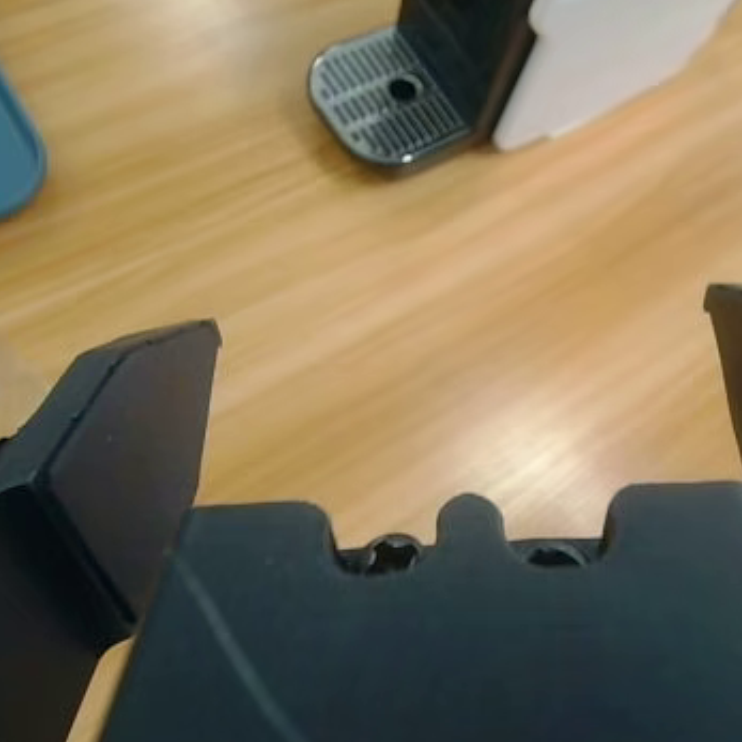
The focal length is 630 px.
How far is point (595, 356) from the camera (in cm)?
37.9
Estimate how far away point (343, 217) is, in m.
0.36
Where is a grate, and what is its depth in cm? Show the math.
Location: (375, 95)
Edges: (338, 44), (422, 157)
Size in the image = √((422 - 338)² + (157 - 44)²) = 141 px
Physical size ≈ 8.2 cm
Depth = focal length · physical size / size in the image = 630 · 8.2 / 141 = 36.6 cm
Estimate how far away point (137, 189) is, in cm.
33.7
